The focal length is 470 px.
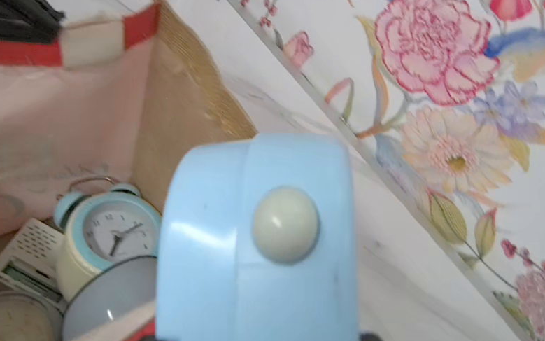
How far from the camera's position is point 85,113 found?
34.4cm

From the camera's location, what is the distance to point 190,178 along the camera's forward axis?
0.311 feet

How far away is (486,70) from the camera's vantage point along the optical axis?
52.6cm

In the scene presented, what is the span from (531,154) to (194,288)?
52.7 centimetres

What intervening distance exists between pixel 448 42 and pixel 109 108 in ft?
1.29

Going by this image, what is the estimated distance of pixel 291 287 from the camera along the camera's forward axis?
8.6 centimetres

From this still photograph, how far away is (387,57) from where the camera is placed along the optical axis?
605 mm

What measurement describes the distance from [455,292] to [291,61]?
1.227 ft

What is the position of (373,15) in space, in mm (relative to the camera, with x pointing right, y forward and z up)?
(132, 600, 192)

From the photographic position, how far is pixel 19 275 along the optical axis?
395 mm

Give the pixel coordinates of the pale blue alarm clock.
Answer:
(217, 265)

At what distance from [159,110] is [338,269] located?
28.7 cm

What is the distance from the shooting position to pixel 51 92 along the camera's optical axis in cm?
30.8

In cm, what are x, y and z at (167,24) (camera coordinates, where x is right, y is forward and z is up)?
(-7.1, 30.2, 9.2)

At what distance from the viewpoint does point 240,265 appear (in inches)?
3.40

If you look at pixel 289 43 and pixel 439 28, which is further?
pixel 289 43

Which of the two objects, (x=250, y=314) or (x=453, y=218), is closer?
(x=250, y=314)

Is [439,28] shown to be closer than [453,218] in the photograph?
Yes
